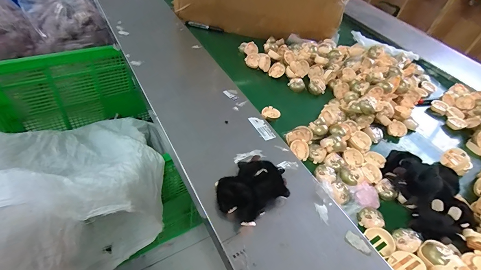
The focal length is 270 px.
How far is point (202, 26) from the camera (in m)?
1.008
